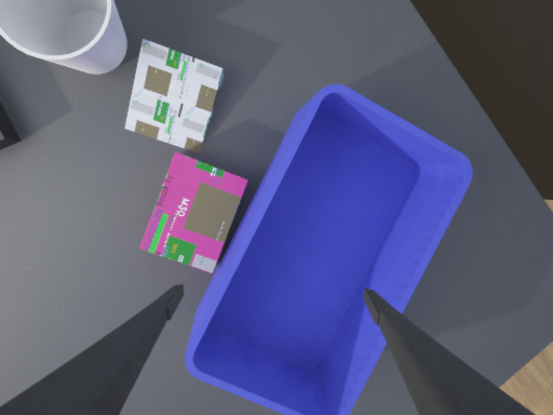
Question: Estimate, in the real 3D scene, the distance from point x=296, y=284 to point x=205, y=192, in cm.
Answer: 14.8

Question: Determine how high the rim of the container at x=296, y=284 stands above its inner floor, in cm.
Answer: 9.2

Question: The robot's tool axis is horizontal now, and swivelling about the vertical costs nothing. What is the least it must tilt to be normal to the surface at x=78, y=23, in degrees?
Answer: 90

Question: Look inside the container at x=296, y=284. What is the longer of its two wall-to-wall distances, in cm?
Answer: 27.0

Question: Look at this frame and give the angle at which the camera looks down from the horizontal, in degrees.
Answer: 81

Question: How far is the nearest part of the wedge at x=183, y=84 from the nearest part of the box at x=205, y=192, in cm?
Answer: 0.7

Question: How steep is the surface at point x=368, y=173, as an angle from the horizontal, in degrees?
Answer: 0

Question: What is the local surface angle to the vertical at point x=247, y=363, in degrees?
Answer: 0

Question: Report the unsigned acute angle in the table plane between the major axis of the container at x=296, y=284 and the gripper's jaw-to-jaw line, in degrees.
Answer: 64

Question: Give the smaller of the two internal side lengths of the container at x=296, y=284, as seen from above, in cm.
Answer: 14.9

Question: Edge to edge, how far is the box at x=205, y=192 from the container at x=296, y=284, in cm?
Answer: 0.5

